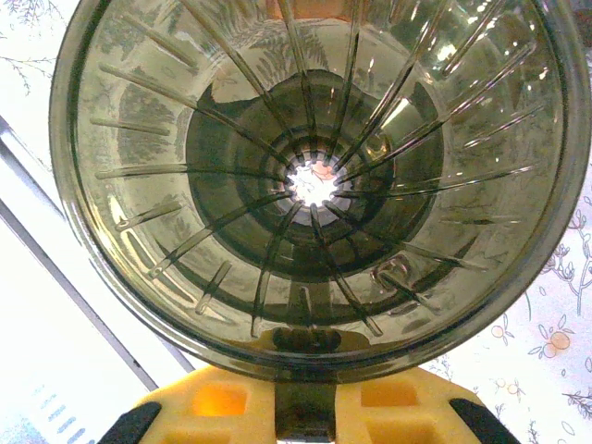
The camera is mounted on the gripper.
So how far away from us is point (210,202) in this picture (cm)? 13.4 cm
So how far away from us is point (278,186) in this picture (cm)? 17.0 cm
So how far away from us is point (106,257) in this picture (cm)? 7.7 cm
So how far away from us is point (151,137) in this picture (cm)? 11.0 cm
